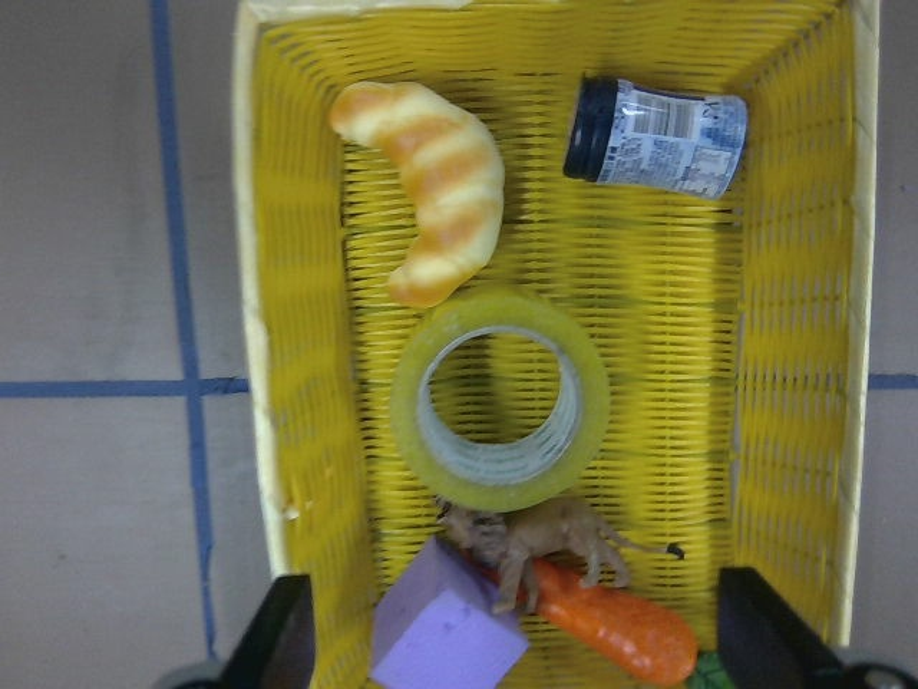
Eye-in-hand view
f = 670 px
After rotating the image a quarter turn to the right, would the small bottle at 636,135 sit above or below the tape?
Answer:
below
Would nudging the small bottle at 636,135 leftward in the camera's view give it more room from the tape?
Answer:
no
